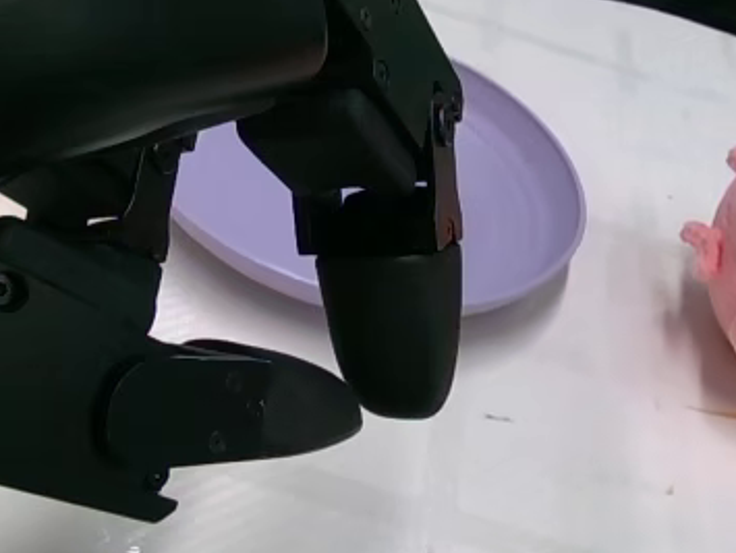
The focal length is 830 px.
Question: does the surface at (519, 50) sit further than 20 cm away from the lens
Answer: Yes

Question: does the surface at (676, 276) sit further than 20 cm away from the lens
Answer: Yes

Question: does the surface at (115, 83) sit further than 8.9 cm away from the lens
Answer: No

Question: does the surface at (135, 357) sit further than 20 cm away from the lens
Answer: No

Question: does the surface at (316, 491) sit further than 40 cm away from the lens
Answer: No

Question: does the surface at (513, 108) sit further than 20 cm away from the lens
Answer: Yes

